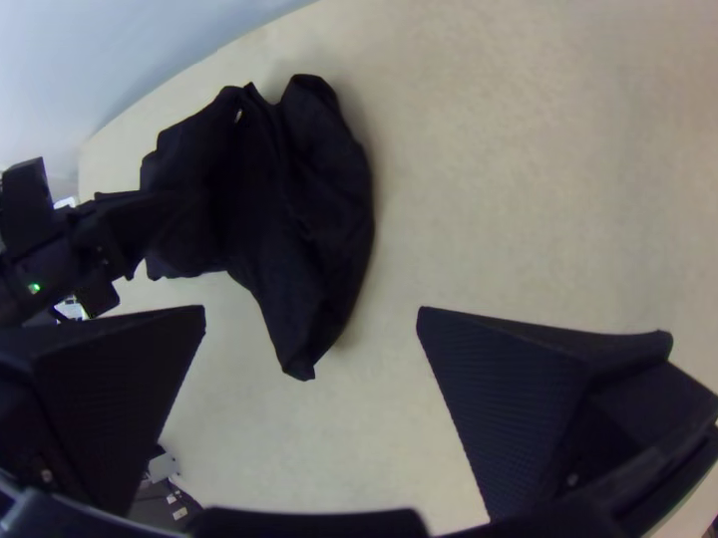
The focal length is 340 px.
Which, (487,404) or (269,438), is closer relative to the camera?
(487,404)

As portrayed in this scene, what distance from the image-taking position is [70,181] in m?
0.811

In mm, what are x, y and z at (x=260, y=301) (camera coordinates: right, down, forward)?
(-90, 31, 308)

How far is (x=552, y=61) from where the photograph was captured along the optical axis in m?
0.202

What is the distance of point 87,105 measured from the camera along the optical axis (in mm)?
416

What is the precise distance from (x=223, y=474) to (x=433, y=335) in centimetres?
52.3

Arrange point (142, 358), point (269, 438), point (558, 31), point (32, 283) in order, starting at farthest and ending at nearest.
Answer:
point (269, 438) → point (558, 31) → point (32, 283) → point (142, 358)

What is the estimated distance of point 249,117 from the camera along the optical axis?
0.924 feet

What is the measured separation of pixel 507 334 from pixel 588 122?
231mm

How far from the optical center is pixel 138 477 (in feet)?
0.201

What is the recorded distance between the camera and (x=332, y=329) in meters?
0.299

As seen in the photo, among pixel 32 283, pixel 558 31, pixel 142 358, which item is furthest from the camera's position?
pixel 558 31

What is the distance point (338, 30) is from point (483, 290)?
0.273 meters

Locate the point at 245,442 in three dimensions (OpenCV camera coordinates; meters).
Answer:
(-0.145, 0.243, 0.408)

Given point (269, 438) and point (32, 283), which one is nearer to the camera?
point (32, 283)

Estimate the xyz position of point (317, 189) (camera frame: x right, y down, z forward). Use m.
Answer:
(-0.034, -0.065, 0.277)

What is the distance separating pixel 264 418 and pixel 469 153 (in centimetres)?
36.5

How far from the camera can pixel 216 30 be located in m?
0.332

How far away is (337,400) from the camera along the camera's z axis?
0.332 metres

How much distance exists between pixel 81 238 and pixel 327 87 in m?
0.236

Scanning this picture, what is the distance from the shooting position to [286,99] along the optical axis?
0.268 metres

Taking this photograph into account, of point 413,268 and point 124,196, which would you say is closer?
point 124,196

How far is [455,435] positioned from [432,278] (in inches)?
5.93
